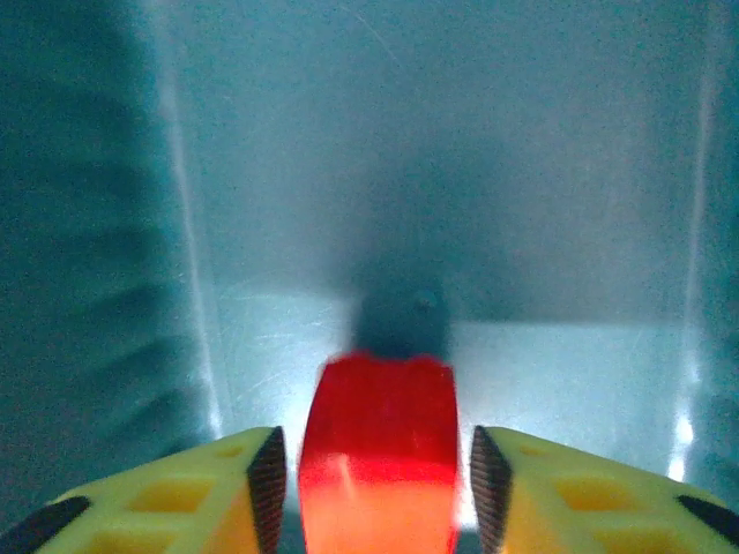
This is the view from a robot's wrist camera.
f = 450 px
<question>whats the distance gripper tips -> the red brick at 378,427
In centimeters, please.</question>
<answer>0.9</answer>
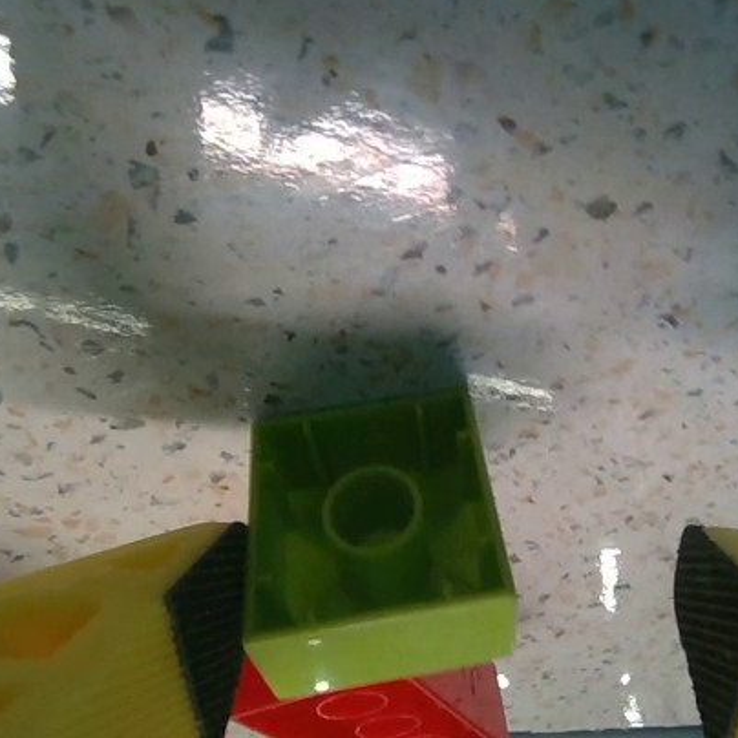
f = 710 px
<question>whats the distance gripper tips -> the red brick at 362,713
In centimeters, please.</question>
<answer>5.7</answer>
